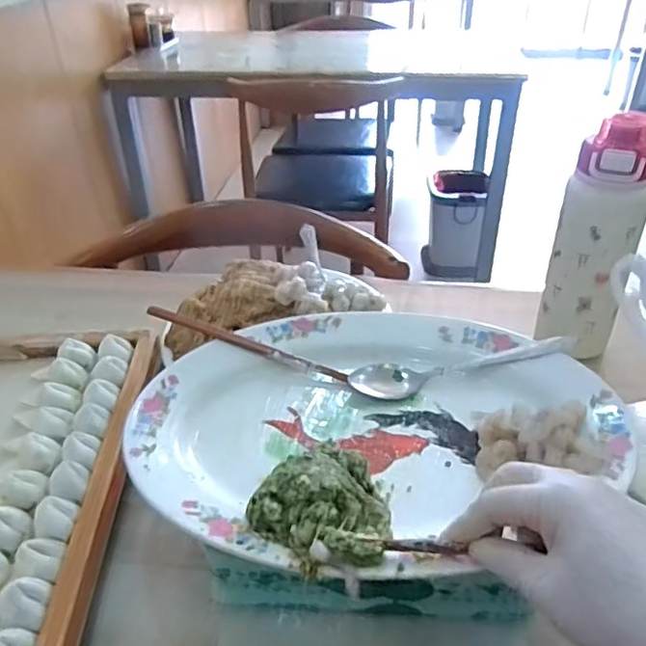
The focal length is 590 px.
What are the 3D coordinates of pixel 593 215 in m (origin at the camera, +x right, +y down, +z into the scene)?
(0.240, -0.095, 0.526)

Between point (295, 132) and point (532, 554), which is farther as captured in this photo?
point (295, 132)

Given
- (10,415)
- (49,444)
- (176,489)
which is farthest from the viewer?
(10,415)

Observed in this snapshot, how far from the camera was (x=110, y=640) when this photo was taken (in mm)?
418

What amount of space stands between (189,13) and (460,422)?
8.720 feet

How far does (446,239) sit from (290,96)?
2.505 ft

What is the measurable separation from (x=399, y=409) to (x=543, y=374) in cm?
11.5

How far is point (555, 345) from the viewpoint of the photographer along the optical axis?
1.566ft

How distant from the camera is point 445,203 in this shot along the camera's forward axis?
6.801 ft

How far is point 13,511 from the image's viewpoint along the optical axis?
44.8 centimetres

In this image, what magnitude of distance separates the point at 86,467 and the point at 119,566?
0.270 feet

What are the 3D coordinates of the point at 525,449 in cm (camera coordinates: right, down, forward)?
(13.7, 8.6, 40.1)

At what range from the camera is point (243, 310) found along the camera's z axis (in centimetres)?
58.1

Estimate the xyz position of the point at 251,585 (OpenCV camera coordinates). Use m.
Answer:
(-0.049, 0.180, 0.406)

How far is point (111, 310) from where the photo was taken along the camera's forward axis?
0.781 metres

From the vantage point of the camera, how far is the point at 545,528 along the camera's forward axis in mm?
281

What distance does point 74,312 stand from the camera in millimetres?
766

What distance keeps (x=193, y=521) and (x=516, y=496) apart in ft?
0.618

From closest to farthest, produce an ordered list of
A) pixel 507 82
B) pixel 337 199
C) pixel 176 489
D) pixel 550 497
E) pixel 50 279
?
pixel 550 497 < pixel 176 489 < pixel 50 279 < pixel 507 82 < pixel 337 199

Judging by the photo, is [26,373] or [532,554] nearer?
[532,554]

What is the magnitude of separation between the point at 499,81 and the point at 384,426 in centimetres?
147.6

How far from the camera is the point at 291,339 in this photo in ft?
1.672

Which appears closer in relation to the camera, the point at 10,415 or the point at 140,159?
the point at 10,415
